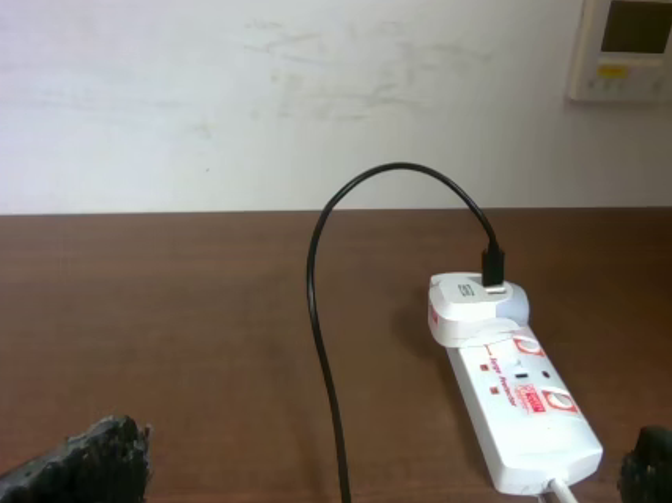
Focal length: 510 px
**Question:** Does the spot at pixel (328,233) sit beyond the 0.3 metres mark from the camera? Yes or no?
**Answer:** Yes

**Question:** Quick one: depth of the spot at pixel (348,242)? (Unit: m)
**Answer:** Approximately 0.557 metres

**Question:** What's farther from the viewpoint: the spot at pixel (465,472) or the spot at pixel (107,378)?
**Answer:** The spot at pixel (107,378)

**Question:** Where along the depth axis is the spot at pixel (427,494), counting from the camera? (Unit: m)
**Answer:** Approximately 0.279 metres

**Question:** Need depth of the spot at pixel (546,337) from the camera. (Unit: m)
**Answer:** Approximately 0.404 metres

